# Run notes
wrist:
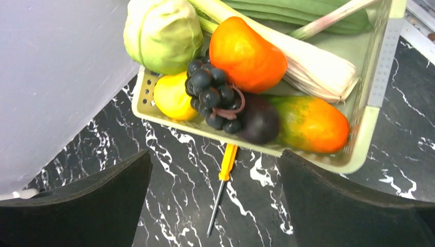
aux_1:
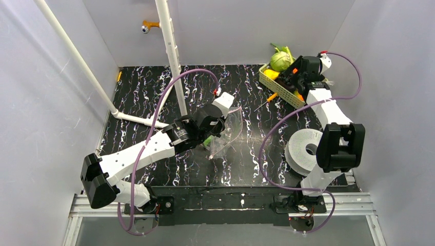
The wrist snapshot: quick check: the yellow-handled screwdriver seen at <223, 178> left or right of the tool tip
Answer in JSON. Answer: {"estimate": "right"}
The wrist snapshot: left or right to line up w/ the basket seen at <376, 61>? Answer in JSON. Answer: {"estimate": "right"}
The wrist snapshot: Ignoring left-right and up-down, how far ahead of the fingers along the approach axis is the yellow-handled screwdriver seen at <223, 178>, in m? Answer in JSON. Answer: {"estimate_m": 0.070}
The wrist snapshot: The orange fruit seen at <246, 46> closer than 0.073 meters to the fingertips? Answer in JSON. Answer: {"estimate": false}
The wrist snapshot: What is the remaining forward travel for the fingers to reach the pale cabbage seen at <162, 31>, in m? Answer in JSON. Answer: {"estimate_m": 0.146}
